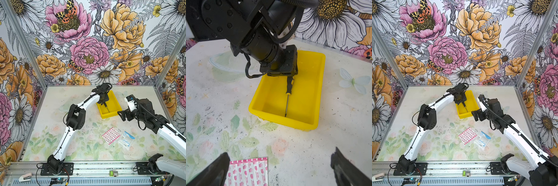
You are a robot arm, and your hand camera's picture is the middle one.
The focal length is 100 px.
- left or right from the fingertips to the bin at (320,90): right
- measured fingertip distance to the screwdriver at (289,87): 27.7 cm
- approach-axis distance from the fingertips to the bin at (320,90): 19.5 cm
